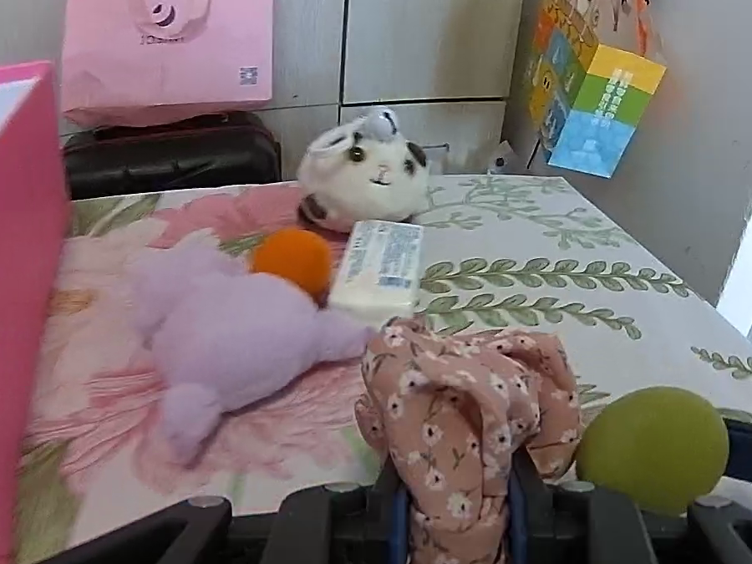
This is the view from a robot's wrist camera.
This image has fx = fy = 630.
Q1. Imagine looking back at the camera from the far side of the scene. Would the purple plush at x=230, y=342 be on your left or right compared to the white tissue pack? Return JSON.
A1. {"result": "right"}

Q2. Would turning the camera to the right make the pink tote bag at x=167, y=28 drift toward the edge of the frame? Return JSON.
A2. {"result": "yes"}

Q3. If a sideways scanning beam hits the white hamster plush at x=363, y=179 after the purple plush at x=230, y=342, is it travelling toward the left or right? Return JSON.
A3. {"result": "right"}

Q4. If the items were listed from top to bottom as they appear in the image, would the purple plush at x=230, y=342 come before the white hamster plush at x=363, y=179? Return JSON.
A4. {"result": "no"}

